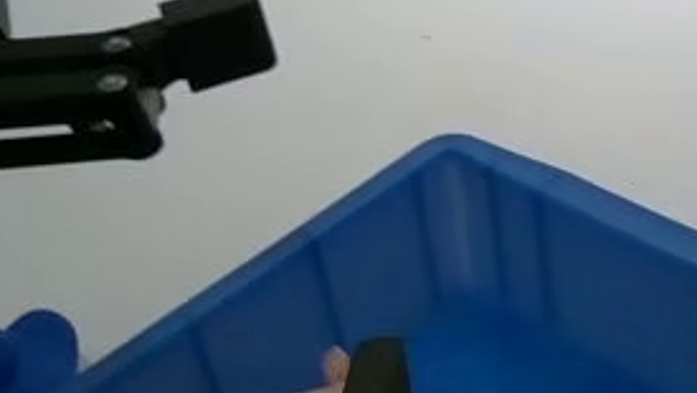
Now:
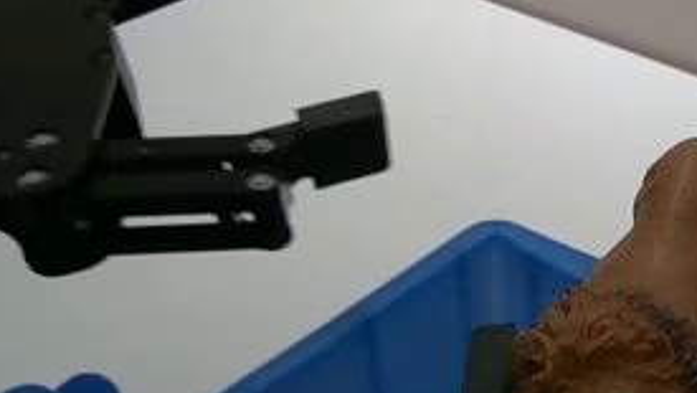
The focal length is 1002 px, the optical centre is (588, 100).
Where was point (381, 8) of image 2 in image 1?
out of view
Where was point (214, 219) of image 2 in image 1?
[69, 129]
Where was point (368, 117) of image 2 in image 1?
[238, 9]
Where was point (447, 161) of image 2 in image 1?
[421, 80]
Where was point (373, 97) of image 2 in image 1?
out of view
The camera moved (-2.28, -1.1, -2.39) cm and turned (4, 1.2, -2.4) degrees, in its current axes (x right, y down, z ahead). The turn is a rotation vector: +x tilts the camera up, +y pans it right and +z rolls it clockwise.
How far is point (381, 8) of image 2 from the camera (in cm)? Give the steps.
In image 1: out of view, so can't triangulate
Depth by eye ≈ 72.9 cm
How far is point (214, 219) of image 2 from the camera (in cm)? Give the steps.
In image 1: (69, 129)
Lens distortion: small
With the camera's turn undone = (69, 129) rotated by (-4, -1.2, 2.4) degrees = (38, 177)
Disparity in x = 38 - 214 = -176 px
Pixels from centre = 38 - 588 = -550 px
Depth = (focal length * move right - pixels from centre * move ahead) / disparity = (1002 * (-2.28) - (-550) * (-2.39)) / (-176) = (-2284.56 - 1314.5) / (-176) = -3599.06 / (-176) = 20.4 cm
